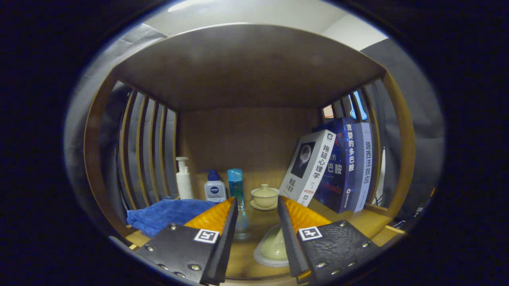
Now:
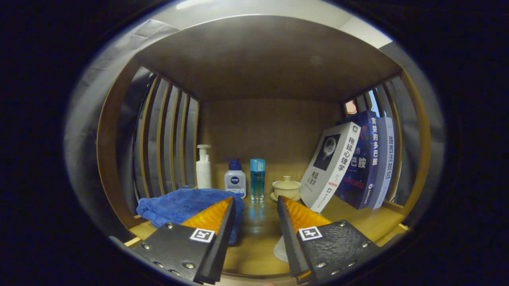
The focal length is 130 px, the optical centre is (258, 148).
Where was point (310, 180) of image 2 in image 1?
[288, 187]
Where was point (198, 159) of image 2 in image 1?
[177, 170]
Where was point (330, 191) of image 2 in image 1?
[306, 198]
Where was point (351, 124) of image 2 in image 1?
[326, 131]
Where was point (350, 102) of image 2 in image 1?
[328, 107]
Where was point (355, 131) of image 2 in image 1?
[330, 138]
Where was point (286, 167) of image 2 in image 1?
[263, 176]
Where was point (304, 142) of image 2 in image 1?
[280, 149]
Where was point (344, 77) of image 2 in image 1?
[320, 84]
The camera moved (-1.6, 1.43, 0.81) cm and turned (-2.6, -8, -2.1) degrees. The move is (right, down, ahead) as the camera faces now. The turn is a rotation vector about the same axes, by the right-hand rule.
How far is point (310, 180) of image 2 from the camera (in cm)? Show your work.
Match in image 1: (288, 187)
Lens distortion: too large to triangulate
Estimated depth: about 34.0 cm
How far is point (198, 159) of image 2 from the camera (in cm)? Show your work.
Match in image 1: (177, 170)
Lens distortion: too large to triangulate
Estimated depth: about 39.5 cm
